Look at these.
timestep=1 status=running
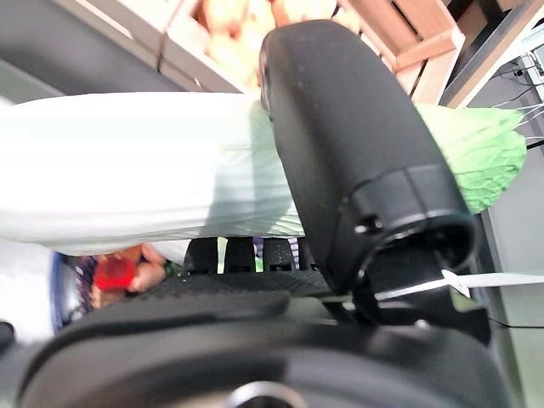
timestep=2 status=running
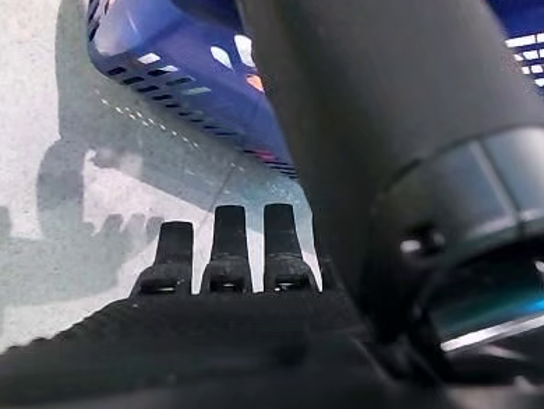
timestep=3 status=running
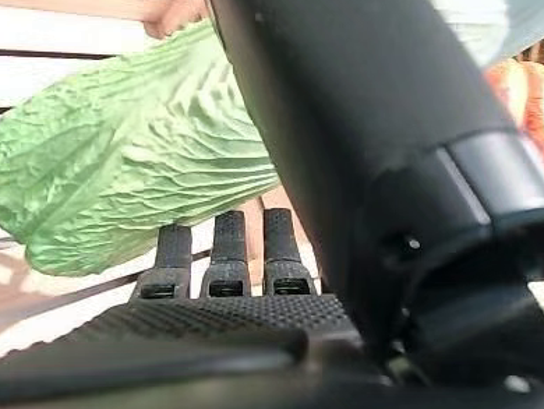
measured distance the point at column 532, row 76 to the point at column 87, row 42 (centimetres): 51.7
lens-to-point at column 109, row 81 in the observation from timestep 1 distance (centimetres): 46.6
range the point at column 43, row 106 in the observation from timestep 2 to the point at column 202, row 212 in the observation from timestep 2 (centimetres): 20.7
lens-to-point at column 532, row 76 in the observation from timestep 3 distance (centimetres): 41.1
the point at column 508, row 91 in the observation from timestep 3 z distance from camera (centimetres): 40.4
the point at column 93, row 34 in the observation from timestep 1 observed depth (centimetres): 35.0
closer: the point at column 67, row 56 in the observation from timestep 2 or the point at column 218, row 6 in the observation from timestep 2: point at column 218, row 6 in the observation from timestep 2
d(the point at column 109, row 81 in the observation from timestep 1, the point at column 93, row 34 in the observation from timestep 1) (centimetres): 12.6
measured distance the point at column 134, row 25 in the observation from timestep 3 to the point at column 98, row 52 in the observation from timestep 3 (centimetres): 7.5
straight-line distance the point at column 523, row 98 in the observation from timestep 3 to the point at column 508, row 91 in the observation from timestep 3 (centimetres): 1.6
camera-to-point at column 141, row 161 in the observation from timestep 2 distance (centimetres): 46.7
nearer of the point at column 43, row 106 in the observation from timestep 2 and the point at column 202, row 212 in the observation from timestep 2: point at column 43, row 106 in the observation from timestep 2
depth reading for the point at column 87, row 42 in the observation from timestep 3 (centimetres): 53.3
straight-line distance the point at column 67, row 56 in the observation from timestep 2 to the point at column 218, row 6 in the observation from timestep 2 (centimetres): 33.9
